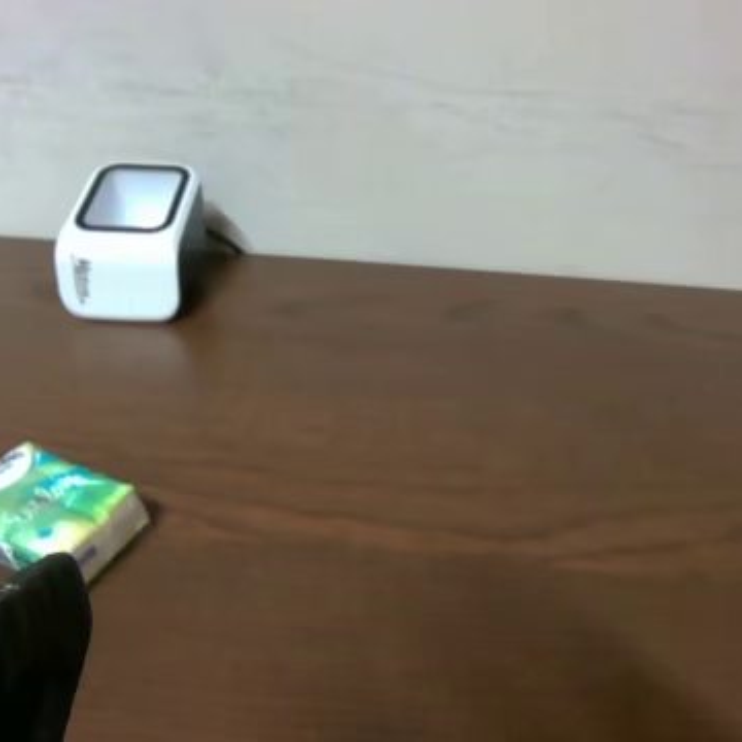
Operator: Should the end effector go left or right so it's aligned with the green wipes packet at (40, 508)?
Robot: Left.
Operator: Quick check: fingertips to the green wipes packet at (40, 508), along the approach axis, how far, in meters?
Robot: 0.163m.
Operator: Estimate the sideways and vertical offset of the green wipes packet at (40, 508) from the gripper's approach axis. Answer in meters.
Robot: Left 0.164m, down 0.103m.
